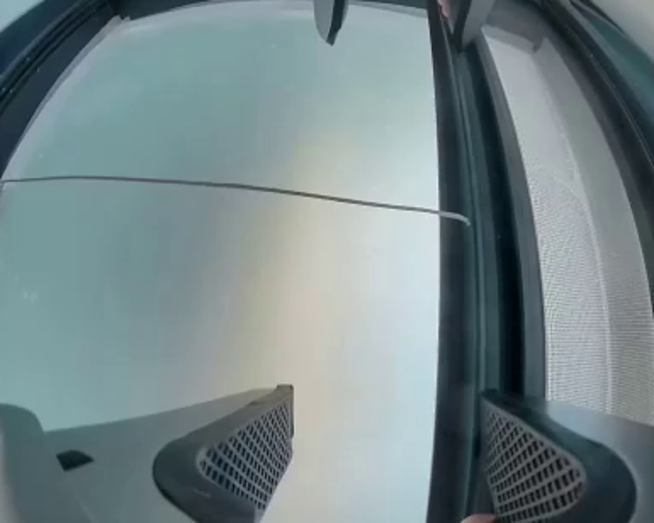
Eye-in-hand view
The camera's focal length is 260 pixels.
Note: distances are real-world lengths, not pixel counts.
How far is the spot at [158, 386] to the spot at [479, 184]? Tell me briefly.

About 232 mm, straight-line.

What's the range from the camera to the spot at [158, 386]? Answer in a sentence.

It's 157 mm away.

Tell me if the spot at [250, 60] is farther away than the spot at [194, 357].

yep

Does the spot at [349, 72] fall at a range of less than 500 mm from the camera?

yep

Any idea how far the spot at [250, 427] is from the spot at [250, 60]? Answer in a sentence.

They're about 338 mm apart.

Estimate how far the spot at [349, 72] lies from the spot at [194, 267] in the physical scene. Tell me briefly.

~243 mm

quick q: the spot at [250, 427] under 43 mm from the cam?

nope

